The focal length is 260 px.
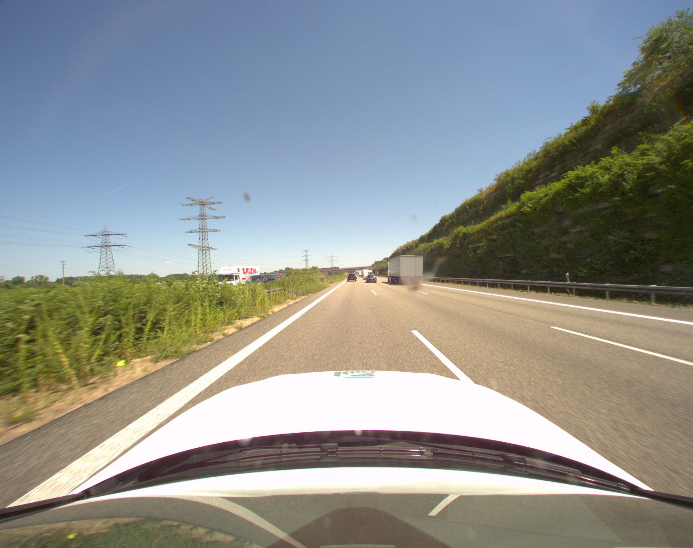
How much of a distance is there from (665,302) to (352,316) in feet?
48.7

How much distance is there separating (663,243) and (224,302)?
20676 millimetres

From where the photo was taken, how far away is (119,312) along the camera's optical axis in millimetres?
4949

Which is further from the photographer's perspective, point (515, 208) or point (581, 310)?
point (515, 208)

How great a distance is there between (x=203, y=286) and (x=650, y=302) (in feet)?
59.0

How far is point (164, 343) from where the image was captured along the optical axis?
16.8ft

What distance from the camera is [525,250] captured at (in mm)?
23577

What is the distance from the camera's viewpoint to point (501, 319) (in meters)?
8.31

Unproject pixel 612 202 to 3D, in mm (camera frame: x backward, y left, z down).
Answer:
(-16259, -16393, -4300)

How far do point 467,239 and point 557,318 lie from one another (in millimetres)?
32406

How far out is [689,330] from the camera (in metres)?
6.22

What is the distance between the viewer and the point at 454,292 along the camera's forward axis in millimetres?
19866

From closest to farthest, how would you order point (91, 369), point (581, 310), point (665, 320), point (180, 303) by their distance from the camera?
1. point (91, 369)
2. point (180, 303)
3. point (665, 320)
4. point (581, 310)

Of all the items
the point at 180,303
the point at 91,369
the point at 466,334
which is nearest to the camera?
the point at 91,369

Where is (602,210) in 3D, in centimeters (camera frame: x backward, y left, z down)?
(-1805, -1749, -425)

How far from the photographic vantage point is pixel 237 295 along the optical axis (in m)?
9.59

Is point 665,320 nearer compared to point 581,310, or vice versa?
point 665,320

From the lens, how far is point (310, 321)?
28.7 feet

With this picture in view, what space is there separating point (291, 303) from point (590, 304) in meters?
14.1

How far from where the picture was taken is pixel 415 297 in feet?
53.3

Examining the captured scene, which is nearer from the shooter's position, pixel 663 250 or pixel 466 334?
pixel 466 334

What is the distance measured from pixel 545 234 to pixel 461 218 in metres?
34.2

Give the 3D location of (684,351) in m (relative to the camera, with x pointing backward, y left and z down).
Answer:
(-4.65, -5.98, 1.40)
